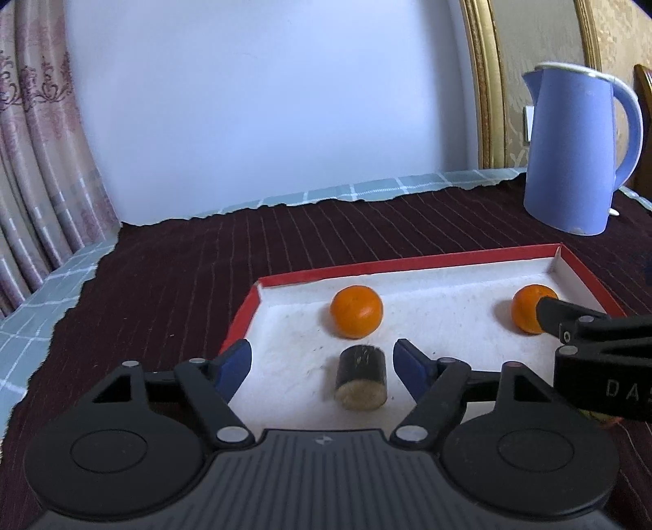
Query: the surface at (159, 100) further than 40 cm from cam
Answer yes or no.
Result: yes
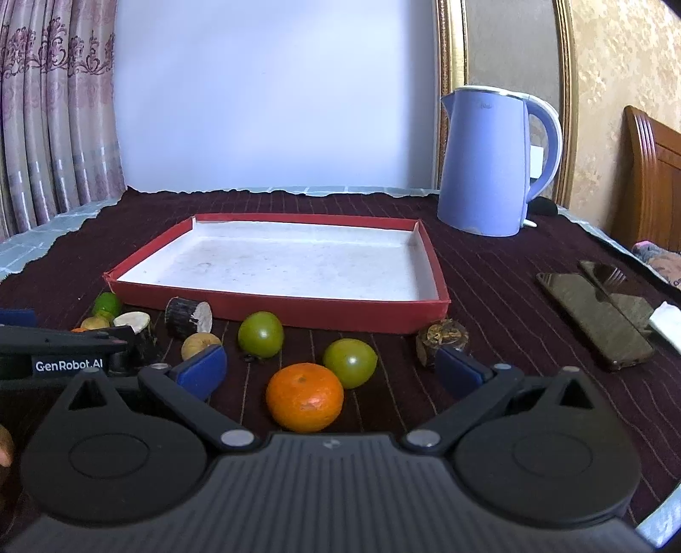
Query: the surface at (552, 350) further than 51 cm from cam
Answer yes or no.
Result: no
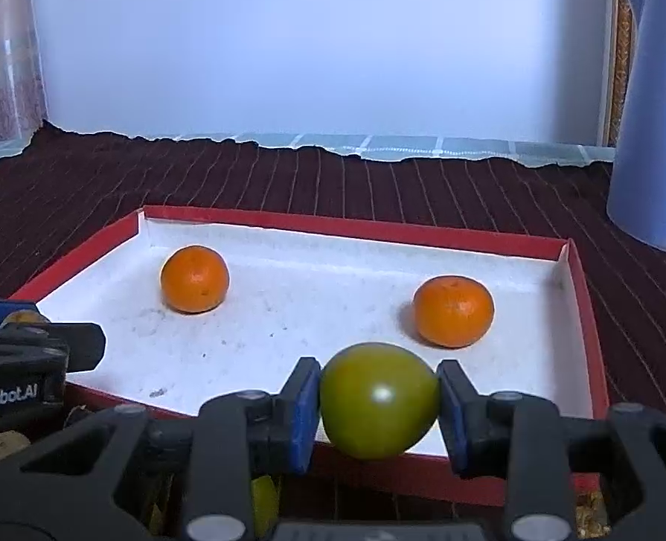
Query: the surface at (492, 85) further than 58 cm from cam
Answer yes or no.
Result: yes
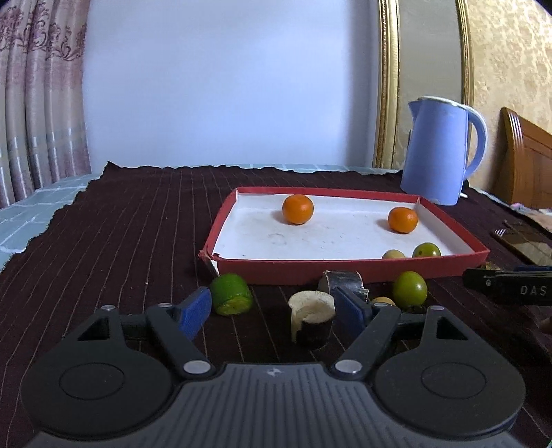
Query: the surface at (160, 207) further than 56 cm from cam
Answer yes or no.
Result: no
